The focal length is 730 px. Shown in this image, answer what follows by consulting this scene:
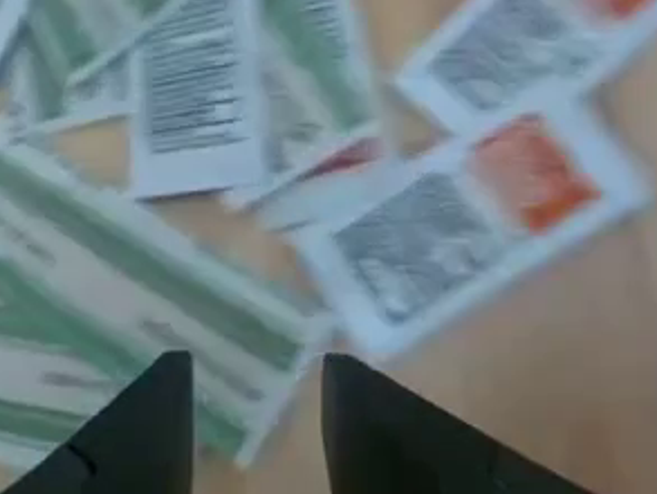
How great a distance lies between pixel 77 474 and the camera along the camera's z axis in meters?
0.065

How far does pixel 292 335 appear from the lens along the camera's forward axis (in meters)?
0.149

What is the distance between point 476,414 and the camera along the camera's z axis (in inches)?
5.77

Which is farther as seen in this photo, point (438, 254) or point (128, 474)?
point (438, 254)

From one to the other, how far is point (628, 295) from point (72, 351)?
11.1 cm

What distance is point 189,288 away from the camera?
0.151m

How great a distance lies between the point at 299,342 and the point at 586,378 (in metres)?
0.054

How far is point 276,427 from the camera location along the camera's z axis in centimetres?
14.6

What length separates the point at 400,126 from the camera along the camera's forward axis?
0.516 feet

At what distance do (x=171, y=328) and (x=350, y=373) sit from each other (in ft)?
0.197

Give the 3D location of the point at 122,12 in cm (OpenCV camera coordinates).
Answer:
(-4.8, -5.4, 16.3)

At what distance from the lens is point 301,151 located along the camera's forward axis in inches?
6.16

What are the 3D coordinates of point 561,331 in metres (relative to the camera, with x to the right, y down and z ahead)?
(0.043, 0.016, 0.150)

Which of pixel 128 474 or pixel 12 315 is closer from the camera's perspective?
pixel 128 474

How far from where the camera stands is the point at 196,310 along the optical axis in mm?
150

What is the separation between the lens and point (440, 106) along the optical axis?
0.158 metres

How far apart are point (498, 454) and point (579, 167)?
93 mm

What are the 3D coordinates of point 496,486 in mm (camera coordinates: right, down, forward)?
(15, 22, 70)

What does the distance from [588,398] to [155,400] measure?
93 millimetres

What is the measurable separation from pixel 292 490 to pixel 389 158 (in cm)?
7.0
